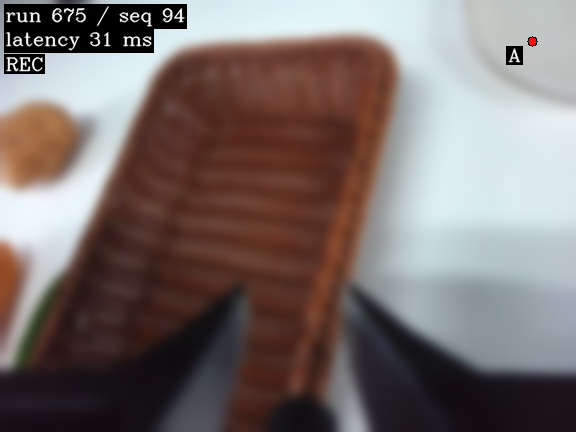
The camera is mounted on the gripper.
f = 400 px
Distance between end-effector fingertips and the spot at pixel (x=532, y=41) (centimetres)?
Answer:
I'd put it at 28.7 centimeters.
